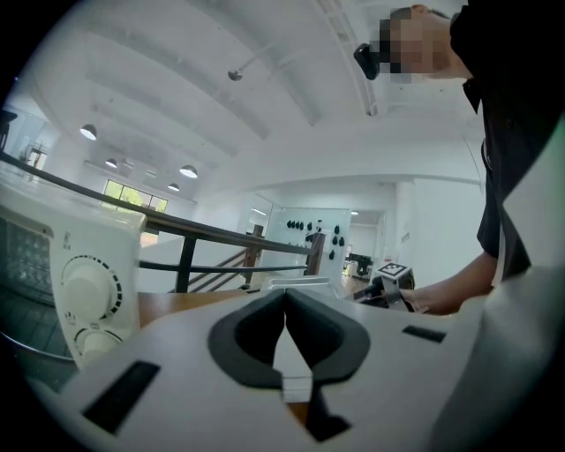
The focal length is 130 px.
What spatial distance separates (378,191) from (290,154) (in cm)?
249.6

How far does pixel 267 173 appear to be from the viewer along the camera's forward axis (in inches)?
112.32

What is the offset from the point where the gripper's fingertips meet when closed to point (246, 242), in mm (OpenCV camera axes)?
(-246, 61, 746)

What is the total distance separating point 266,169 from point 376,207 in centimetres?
293.0

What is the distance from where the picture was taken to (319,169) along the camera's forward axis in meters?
2.093

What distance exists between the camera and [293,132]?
8.859ft

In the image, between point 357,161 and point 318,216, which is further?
point 318,216

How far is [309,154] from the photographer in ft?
7.514

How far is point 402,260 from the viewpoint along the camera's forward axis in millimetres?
1628

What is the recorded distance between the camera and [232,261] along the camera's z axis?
2.395 meters

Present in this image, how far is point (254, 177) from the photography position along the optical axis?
10.180 feet

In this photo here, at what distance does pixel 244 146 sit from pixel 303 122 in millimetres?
2022

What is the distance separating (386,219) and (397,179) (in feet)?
5.884

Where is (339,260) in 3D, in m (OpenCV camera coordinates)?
(1.526, 0.970, 3.372)

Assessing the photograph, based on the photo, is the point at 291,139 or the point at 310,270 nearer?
the point at 310,270

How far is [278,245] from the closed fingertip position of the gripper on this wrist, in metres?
1.020

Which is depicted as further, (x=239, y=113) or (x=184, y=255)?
(x=239, y=113)

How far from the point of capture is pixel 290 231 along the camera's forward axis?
4459 mm

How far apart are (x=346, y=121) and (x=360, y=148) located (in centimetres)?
77.4

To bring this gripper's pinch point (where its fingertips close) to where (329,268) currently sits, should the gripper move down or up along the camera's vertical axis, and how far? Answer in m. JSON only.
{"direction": "down", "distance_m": 1.158}

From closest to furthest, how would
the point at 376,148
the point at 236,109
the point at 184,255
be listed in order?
the point at 184,255
the point at 376,148
the point at 236,109

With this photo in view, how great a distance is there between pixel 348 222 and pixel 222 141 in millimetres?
4426

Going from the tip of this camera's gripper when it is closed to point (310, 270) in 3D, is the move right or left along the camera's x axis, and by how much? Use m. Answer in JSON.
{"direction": "right", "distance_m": 0.358}

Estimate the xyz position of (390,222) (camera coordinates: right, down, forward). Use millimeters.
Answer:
(2650, -53, 2757)

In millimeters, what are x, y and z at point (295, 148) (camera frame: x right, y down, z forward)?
(258, -1592, 2545)

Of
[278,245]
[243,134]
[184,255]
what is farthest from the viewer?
[243,134]

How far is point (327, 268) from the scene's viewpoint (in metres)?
3.506
